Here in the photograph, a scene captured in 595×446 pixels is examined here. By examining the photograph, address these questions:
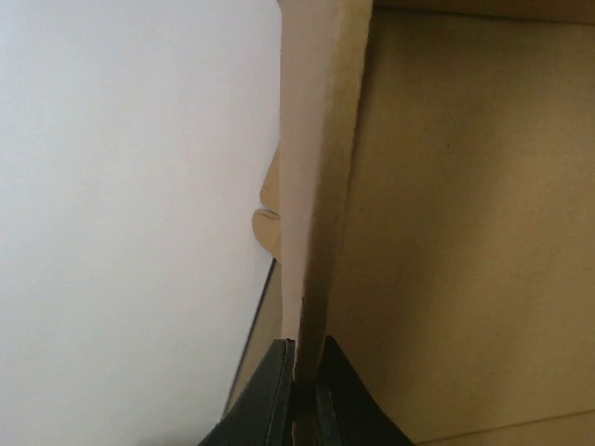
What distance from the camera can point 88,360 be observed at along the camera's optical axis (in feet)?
1.605

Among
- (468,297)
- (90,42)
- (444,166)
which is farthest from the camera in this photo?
(90,42)

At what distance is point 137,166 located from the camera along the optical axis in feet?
1.588

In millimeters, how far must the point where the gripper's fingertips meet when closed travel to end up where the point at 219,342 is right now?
546

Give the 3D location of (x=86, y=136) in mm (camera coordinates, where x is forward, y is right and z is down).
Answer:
(444, -264, -111)

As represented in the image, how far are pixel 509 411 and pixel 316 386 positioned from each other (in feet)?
0.550

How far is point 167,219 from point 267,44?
1.010 ft

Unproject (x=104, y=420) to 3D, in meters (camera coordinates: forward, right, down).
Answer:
(0.514, -0.281, 0.277)

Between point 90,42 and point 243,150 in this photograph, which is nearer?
point 90,42

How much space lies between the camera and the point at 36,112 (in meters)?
0.412

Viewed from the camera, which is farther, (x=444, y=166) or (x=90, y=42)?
(x=90, y=42)

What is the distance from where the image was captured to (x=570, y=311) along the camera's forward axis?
17.4 cm

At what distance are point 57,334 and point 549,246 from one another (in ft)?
1.758

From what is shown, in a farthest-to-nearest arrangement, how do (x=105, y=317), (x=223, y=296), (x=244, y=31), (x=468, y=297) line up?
1. (x=223, y=296)
2. (x=244, y=31)
3. (x=105, y=317)
4. (x=468, y=297)

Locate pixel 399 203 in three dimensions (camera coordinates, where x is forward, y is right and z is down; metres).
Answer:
(0.131, 0.035, -0.008)

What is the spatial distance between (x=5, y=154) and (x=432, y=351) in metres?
0.479

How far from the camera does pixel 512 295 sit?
6.29 inches

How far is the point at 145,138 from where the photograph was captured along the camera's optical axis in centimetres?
48.3

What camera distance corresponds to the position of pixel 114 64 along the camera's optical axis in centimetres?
44.8

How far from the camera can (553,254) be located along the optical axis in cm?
15.8

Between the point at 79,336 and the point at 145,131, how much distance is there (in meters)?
0.286

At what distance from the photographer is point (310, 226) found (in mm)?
61

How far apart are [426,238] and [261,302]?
0.516 m

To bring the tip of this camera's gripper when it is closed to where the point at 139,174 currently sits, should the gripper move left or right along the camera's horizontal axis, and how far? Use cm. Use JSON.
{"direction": "left", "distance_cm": 21.7}

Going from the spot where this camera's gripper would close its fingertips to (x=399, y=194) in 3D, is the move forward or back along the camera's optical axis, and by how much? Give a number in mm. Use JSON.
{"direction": "forward", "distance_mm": 35}

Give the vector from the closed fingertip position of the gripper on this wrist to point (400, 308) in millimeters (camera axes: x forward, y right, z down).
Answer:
(50, 39, -2)

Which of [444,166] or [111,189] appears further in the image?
[111,189]
